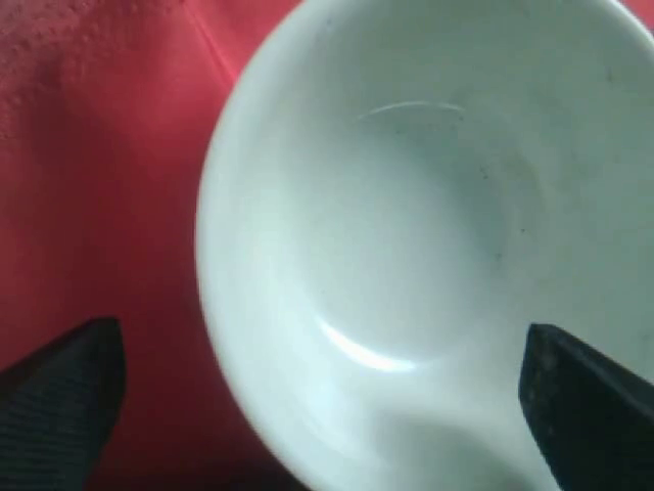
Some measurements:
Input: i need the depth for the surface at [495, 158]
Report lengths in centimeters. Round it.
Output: Estimated at 15 cm.
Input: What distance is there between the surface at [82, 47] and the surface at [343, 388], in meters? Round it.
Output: Best guess: 0.11 m.
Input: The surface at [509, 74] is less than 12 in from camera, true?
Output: Yes
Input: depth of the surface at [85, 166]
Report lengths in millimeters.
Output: I'd estimate 128 mm.
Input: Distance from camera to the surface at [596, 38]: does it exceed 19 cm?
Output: No
